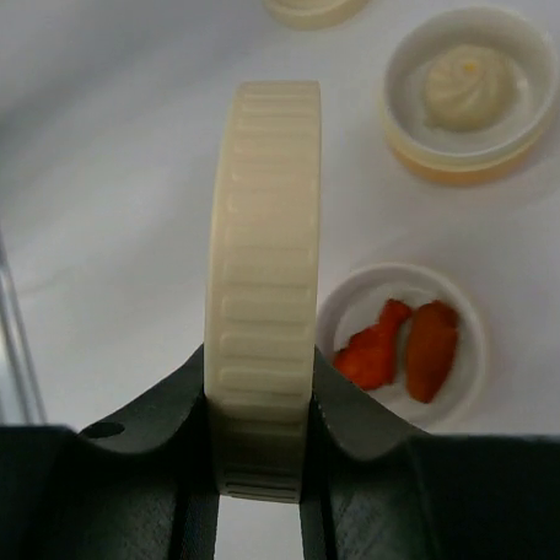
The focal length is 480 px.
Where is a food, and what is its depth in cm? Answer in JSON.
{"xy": [431, 348], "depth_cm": 31.3}
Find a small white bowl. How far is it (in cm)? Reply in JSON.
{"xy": [441, 155], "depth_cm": 31.1}
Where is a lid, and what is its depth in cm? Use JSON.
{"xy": [308, 0], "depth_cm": 40.1}
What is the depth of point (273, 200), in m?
0.090
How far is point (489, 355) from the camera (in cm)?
32.9
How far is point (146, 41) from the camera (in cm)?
46.5
